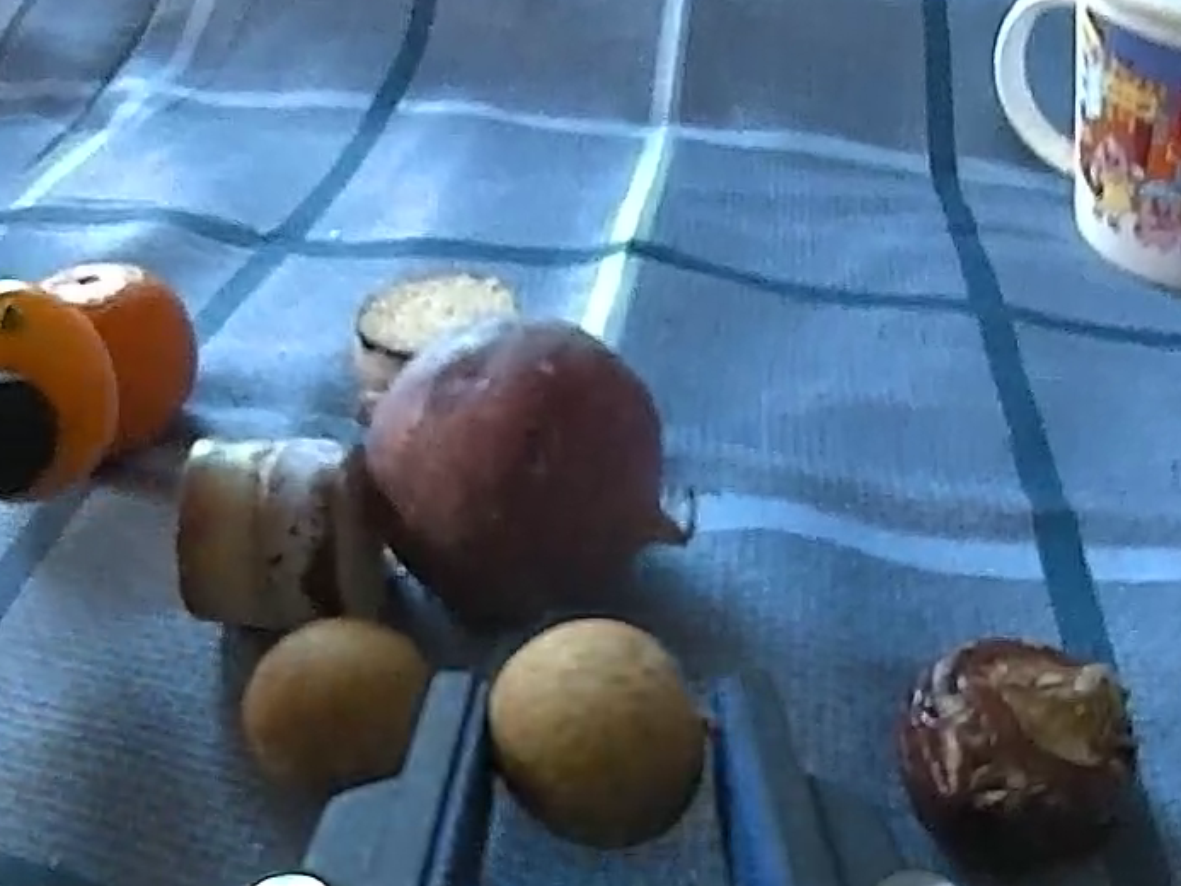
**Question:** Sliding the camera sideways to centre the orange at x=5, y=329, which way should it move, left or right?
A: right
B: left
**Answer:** B

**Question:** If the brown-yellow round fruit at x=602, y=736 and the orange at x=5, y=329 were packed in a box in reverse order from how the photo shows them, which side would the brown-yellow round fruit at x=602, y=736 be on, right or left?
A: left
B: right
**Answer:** A

